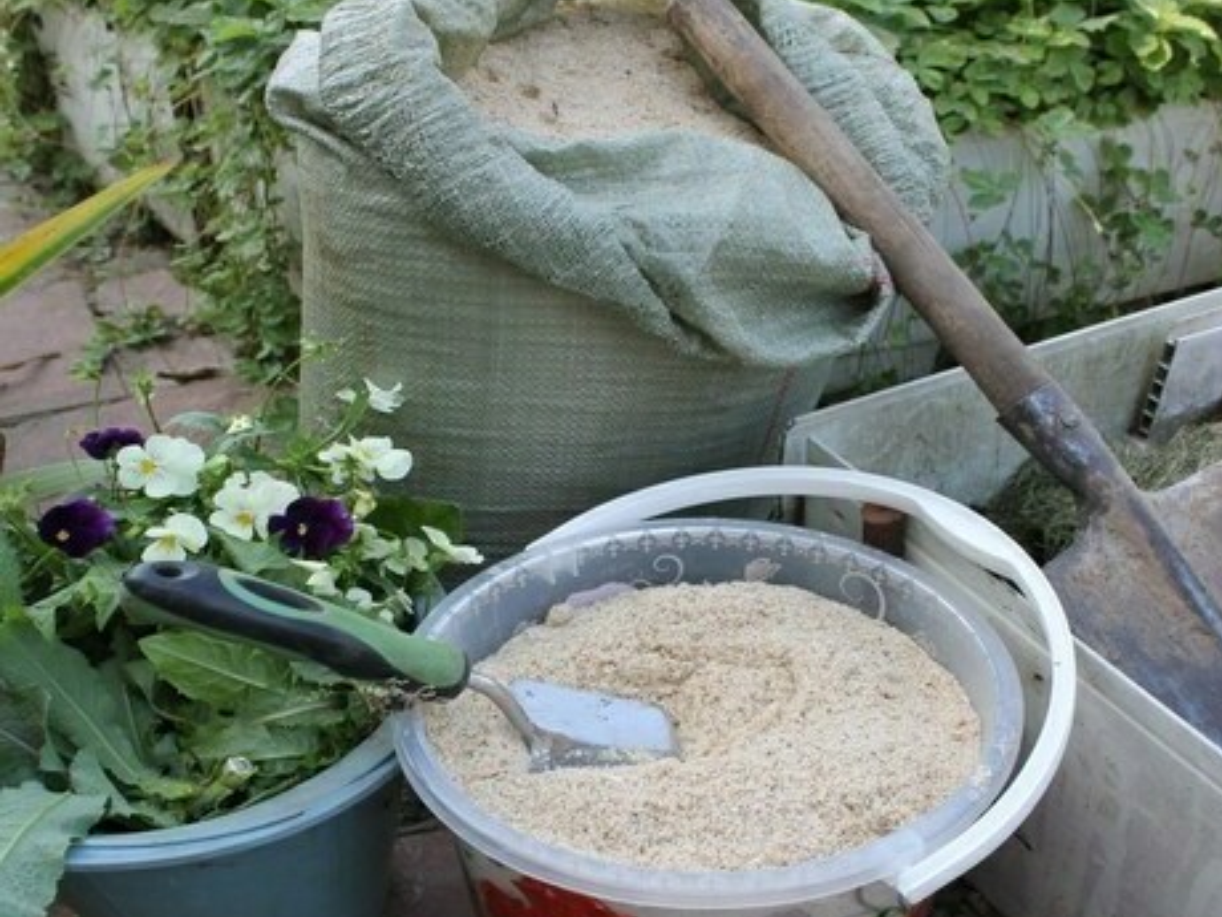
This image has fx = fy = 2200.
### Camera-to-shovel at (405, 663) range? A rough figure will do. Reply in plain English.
It's about 98 cm away.

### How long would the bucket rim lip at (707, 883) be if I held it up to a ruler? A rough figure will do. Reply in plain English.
About 27 cm, I think.

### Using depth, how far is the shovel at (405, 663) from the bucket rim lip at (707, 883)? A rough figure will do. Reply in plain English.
~17 cm

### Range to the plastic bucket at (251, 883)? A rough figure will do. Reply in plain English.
It's roughly 107 cm from the lens.

